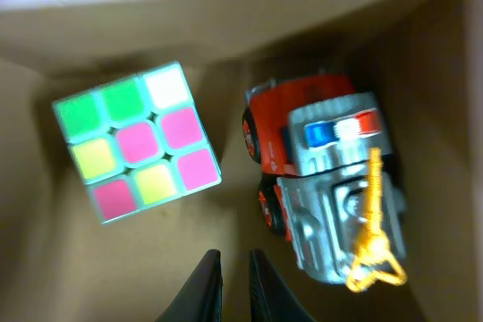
If this image were projected onto a see-through screen, is the yellow toy on the left or right for viewers behind the screen?
left
Tap the colour cube at [144, 157] on its side nearest the yellow toy. Does it scoot right or left as the camera sees it?
left
To reach the colour cube at [144, 157] from the image centre, should the gripper move away from or towards the image's right edge?
away from
